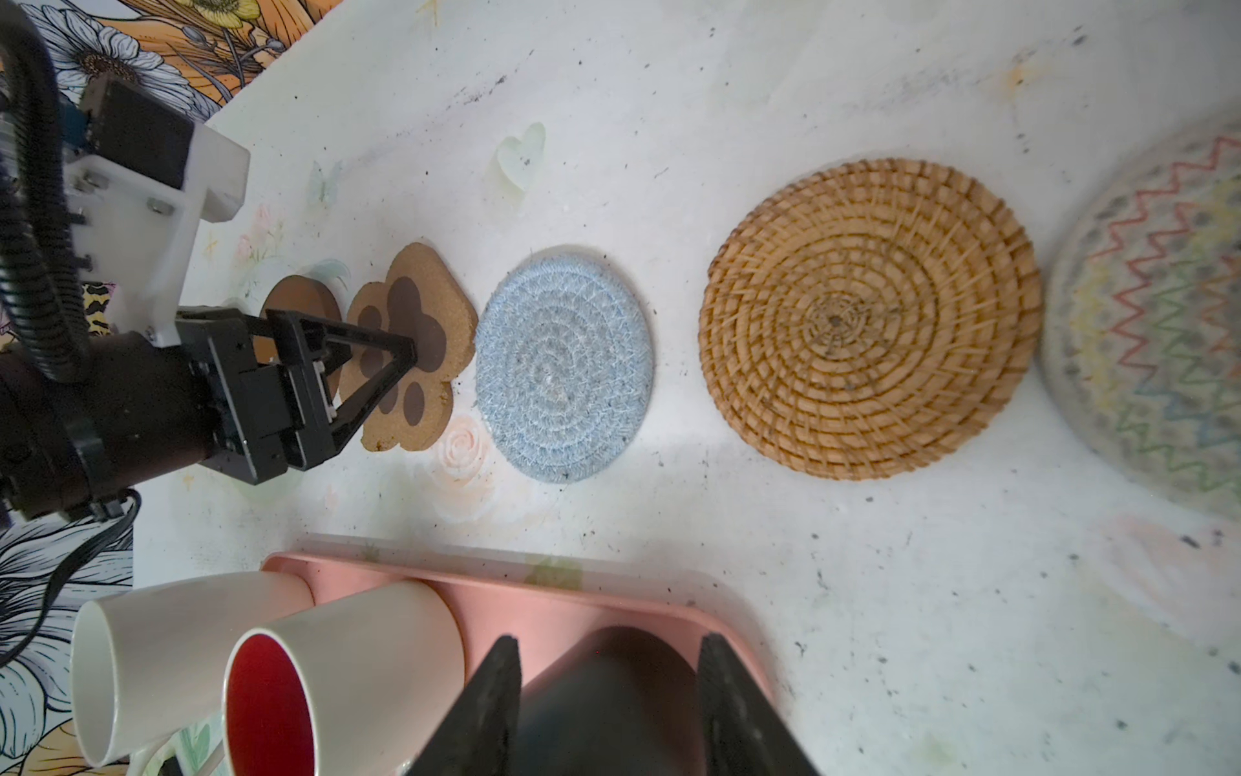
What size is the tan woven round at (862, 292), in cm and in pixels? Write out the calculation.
Real size ~ 10.5 cm
Edges: (829, 171), (911, 469)
Size in the image = sqrt((911 - 829)**2 + (469 - 171)**2) = 309 px
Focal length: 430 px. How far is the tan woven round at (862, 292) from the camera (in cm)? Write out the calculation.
Depth = focal length * real size / size in the image = 430 * 10.5 / 309 = 14.6 cm
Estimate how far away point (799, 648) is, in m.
0.166
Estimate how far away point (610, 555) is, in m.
0.206
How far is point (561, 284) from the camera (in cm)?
21.7
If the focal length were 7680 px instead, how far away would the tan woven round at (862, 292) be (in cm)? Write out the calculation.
Depth = focal length * real size / size in the image = 7680 * 10.5 / 309 = 261.0 cm
